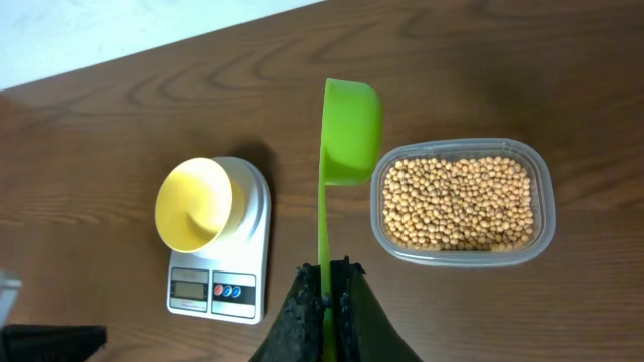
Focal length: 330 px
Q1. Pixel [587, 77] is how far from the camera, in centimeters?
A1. roughly 35.9cm

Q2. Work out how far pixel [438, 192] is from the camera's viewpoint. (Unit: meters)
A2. roughly 0.329m

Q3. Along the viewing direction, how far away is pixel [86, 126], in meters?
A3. roughly 0.667m

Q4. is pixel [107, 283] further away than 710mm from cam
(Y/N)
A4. N

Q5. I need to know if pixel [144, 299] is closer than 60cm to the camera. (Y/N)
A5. Y

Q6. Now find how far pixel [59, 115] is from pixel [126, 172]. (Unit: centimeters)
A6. roughly 28.8cm

